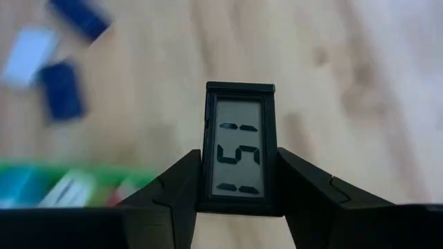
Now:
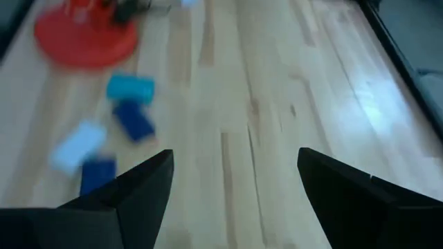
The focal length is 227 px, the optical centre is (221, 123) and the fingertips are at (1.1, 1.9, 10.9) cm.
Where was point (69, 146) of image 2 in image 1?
[17, 63]
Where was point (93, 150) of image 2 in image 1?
[46, 60]
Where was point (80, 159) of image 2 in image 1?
[33, 73]
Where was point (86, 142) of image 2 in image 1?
[33, 53]
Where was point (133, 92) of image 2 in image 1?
out of view
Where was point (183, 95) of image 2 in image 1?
out of view
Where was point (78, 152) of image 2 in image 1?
[29, 67]
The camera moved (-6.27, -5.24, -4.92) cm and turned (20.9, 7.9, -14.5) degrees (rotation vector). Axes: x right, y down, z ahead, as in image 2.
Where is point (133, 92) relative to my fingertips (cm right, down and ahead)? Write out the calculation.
Match in image 1: out of view, so can't triangulate
Estimated depth ≈ 32.5 cm
Right of the camera = (x − centre x) × depth / focal length = (133 − 221) × 32.5 / 227 = -12.6 cm
Down from the camera = (y − centre y) × depth / focal length = (92 − 123) × 32.5 / 227 = -4.4 cm
Offset = (right, down, depth) − fingertips = (-12.6, -4.4, 32.5) − (1.1, 1.9, 10.9) = (-13.7, -6.3, 21.6) cm
Between the fingers? no
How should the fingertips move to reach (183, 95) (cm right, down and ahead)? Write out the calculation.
Match in image 1: out of view, so can't triangulate
Estimated depth ≈ 35.7 cm
Right of the camera = (x − centre x) × depth / focal length = (183 − 221) × 35.7 / 227 = -6.0 cm
Down from the camera = (y − centre y) × depth / focal length = (95 − 123) × 35.7 / 227 = -4.4 cm
Offset = (right, down, depth) − fingertips = (-6.0, -4.4, 35.7) − (1.1, 1.9, 10.9) = (-7.1, -6.3, 24.8) cm
Between the fingers? no
